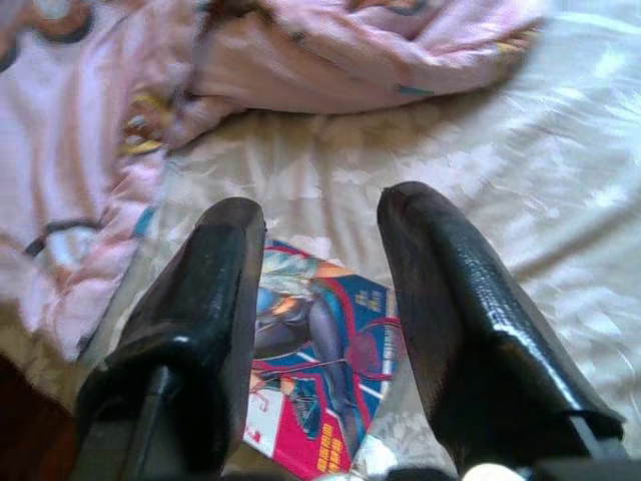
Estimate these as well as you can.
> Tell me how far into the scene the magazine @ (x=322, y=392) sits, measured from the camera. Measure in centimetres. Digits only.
29.3
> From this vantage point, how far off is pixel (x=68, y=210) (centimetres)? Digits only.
38.2
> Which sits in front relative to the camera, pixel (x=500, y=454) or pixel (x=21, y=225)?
pixel (x=500, y=454)
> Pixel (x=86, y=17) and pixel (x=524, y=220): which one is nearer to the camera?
pixel (x=524, y=220)
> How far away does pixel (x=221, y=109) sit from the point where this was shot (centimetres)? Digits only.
42.7
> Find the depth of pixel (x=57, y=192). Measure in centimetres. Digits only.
38.3
